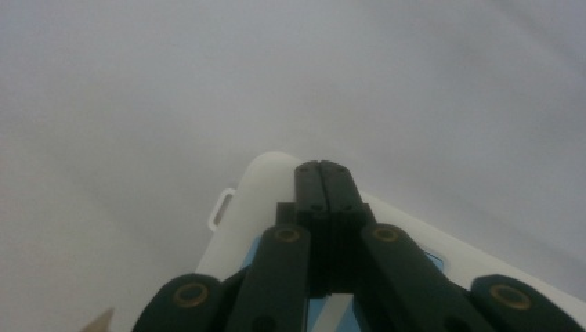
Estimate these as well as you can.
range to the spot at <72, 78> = 149 millimeters.
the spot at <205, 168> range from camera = 147 millimeters.
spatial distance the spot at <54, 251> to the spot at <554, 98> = 256 millimeters.
